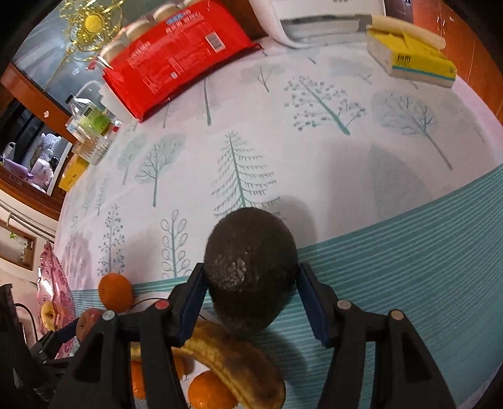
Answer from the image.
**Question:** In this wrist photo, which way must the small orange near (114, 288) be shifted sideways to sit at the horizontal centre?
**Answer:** Right.

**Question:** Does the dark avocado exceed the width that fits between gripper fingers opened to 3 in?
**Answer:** No.

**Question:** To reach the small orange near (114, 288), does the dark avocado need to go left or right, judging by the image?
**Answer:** Left.

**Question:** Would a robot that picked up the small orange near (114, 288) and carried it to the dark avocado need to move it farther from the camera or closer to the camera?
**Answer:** Closer.

